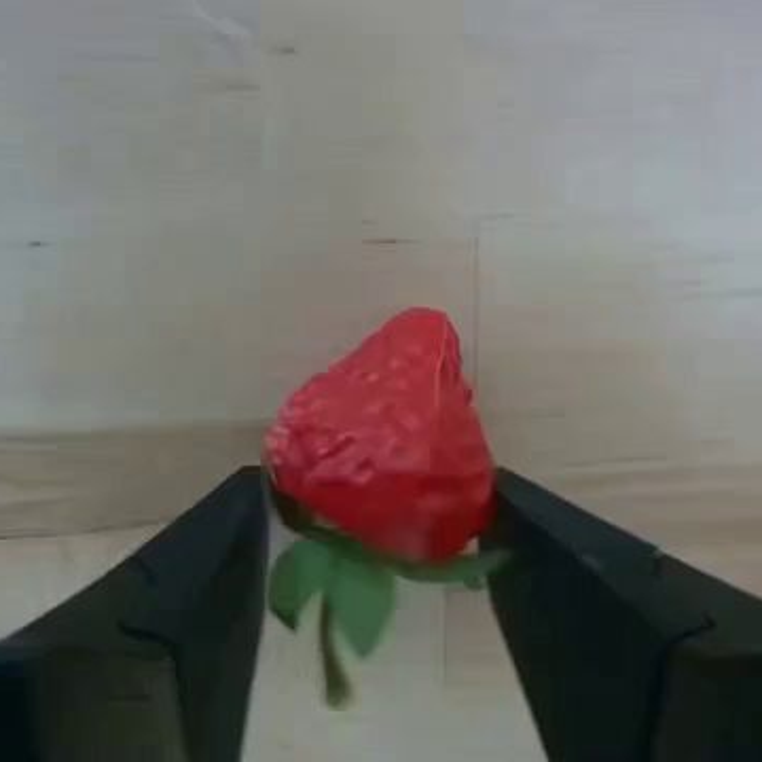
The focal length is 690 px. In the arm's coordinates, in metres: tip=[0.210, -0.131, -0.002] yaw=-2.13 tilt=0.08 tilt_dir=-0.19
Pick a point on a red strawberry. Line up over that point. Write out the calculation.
Red strawberry: at (379, 458)
Spot straight below the gripper: (391, 495)
Gap right in the picture: about -0.002 m
Gap up in the picture: about 0.011 m
Picture right, in the arm's axes = (cos(yaw), sin(yaw)) = (cos(-2.13), sin(-2.13)) = (-0.531, -0.848)
Picture up, in the arm's axes = (-sin(yaw), cos(yaw)) = (0.848, -0.531)
Move = gap right * picture right + gap up * picture up = -0.002 * (-0.531, -0.848) + 0.011 * (0.848, -0.531) = (0.010, -0.004) m
New position = tip + move = (0.210, -0.131) + (0.010, -0.004) = (0.220, -0.135) m
Length of the move = sqrt(0.010^2 + (-0.004)^2) = 0.011 m
Already lined up (within 0.02 m)? 0.011 < 0.02, so yes
